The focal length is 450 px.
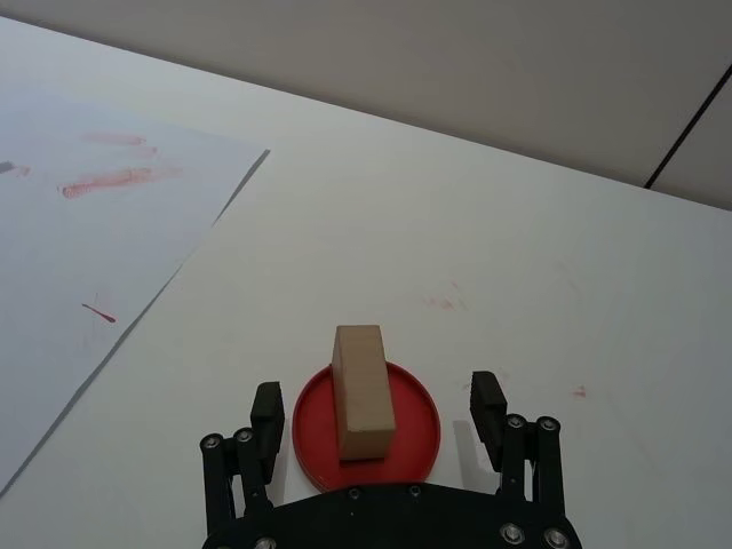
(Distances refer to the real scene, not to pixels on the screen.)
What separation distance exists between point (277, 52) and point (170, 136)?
4.62 inches

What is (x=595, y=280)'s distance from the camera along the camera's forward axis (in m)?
0.285

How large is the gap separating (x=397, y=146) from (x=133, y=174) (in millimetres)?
191

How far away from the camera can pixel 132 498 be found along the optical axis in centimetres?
17.2

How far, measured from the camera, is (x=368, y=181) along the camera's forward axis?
32.4 centimetres

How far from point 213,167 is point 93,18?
219mm

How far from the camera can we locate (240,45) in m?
0.377

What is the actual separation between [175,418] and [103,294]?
8.3cm

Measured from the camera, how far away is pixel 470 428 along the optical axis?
0.679 feet

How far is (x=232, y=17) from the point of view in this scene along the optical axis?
36.1 centimetres

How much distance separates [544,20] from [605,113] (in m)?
0.085

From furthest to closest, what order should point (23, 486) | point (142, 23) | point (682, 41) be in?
1. point (142, 23)
2. point (682, 41)
3. point (23, 486)

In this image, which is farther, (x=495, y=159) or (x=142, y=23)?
(x=142, y=23)

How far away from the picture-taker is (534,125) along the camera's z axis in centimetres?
35.7

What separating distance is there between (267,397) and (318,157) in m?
0.215

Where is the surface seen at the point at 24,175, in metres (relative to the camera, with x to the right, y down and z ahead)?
(-0.213, -0.062, 0.279)

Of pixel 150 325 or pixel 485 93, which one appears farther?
pixel 485 93

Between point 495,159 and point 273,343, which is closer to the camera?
point 273,343

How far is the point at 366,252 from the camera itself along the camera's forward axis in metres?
0.278

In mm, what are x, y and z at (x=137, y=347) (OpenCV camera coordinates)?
(-108, 34, 213)

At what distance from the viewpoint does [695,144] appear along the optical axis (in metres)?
0.333

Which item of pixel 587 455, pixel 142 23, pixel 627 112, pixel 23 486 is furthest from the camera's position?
pixel 142 23

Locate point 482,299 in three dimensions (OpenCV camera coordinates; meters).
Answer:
(0.068, 0.014, 0.262)
